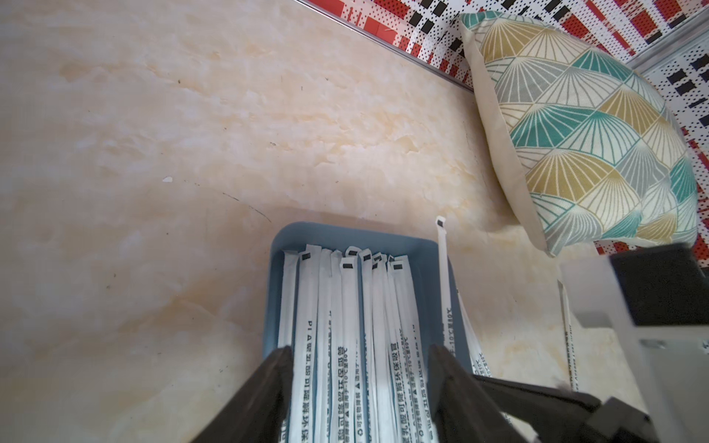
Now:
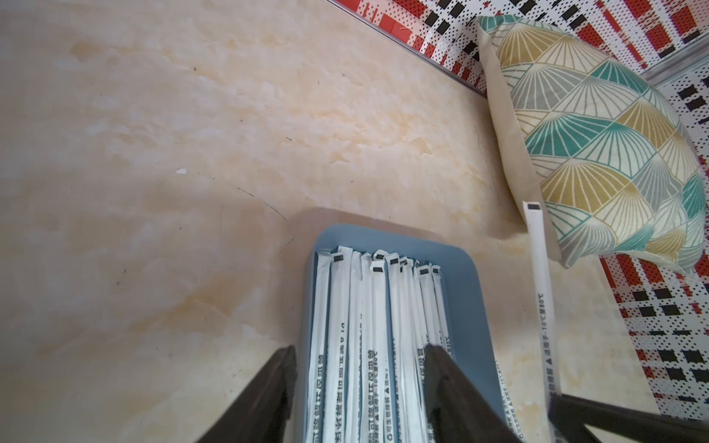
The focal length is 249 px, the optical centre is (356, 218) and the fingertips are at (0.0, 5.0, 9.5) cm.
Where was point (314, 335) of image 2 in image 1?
[281, 333]
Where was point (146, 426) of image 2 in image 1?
[137, 420]
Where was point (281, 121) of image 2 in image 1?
[264, 127]
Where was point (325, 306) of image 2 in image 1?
[291, 305]
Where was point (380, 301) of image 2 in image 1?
[350, 297]
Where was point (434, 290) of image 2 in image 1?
[407, 284]
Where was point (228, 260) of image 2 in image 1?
[213, 262]
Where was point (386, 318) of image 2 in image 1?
[357, 314]
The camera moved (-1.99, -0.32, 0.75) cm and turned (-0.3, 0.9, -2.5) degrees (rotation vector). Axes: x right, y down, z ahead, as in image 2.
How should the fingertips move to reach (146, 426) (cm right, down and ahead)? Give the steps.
In image 1: (137, 420)
Lens distortion: small
With the camera's turn undone = (137, 420) rotated by (0.3, -0.9, 2.5) degrees = (122, 411)
Shift in x = 122 - 146 = -24 px
Pixels from centre = 122 - 356 = -234 px
Depth = (focal length · move right - pixels from centre · move ahead) / shift = (249 · (-1.99) - (-234) · 0.75) / (-24) = (-495.51 - (-175.5)) / (-24) = -320.01 / (-24) = 13.3 cm
Right of the camera ≈ -11.3 cm
Down from the camera ≈ 10.4 cm
From the fingertips = (right, down, depth) - fingertips = (-11.3, 10.4, 13.3) - (0.0, 5.0, 9.5) = (-11.3, 5.4, 3.8) cm
Between the fingers? no
